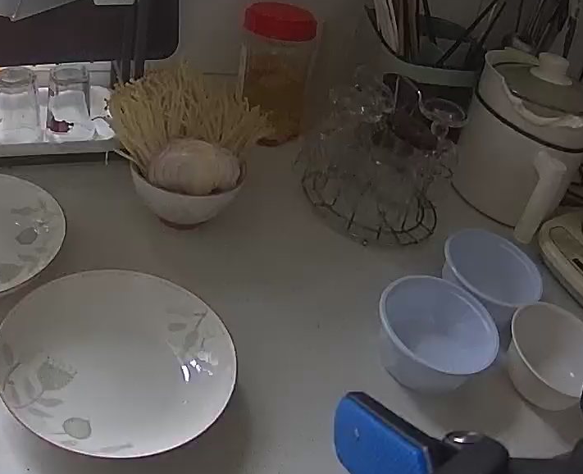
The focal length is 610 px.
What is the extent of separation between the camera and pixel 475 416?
0.54m

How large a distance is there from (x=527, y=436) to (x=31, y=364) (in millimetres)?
447

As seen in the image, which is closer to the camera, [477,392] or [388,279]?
[477,392]

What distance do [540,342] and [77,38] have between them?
600 mm

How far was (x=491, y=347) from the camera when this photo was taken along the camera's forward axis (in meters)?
0.55

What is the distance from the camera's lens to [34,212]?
0.58 meters

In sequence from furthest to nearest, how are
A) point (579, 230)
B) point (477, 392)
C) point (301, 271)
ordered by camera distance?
point (579, 230)
point (301, 271)
point (477, 392)

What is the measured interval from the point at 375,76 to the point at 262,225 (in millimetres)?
238

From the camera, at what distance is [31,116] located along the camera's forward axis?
0.69 meters

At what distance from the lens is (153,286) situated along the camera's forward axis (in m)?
0.52

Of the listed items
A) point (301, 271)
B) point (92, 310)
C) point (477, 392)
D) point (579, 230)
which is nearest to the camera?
point (92, 310)

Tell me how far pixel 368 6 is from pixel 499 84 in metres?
0.20

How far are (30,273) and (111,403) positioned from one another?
0.508 feet

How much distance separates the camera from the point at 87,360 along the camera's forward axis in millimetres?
470

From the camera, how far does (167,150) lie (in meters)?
0.56

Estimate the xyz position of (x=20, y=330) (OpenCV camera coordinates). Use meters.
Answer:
(-0.213, 0.075, 0.450)

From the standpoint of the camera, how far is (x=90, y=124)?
28.01 inches

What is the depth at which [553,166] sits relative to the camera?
683 mm

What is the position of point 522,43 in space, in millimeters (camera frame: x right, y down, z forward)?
(361, -286, 854)

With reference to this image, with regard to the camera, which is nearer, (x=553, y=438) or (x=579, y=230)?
(x=553, y=438)

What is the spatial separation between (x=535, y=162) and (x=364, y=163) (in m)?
0.24

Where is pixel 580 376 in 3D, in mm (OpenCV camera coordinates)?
(309, 137, 581)

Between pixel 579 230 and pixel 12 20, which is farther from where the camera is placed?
pixel 579 230
